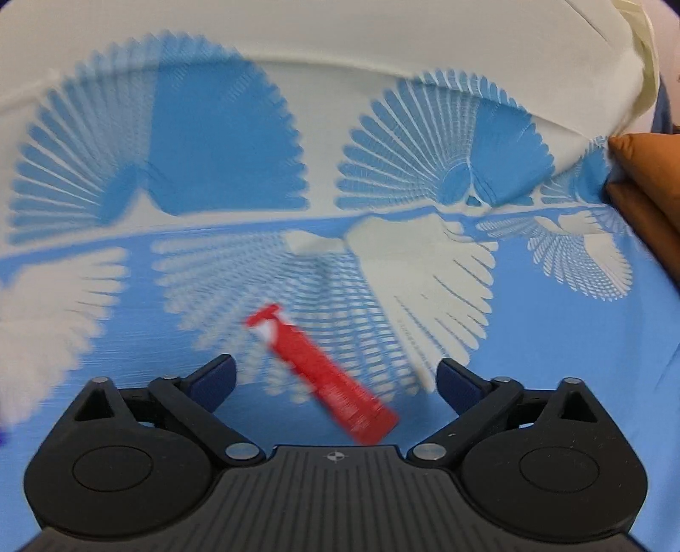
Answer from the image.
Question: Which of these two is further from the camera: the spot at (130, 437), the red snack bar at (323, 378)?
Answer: Farther: the red snack bar at (323, 378)

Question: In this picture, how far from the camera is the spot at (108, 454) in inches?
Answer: The spot at (108, 454) sits about 1.8 inches away.

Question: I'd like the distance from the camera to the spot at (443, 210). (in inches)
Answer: That's 10.8 inches.

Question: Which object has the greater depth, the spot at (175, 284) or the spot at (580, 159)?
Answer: The spot at (580, 159) is deeper.

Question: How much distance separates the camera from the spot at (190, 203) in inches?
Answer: 9.0 inches from the camera.

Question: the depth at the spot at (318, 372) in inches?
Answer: Looks like 6.5 inches.

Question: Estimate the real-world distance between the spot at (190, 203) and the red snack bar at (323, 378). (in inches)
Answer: It's about 6.7 inches.

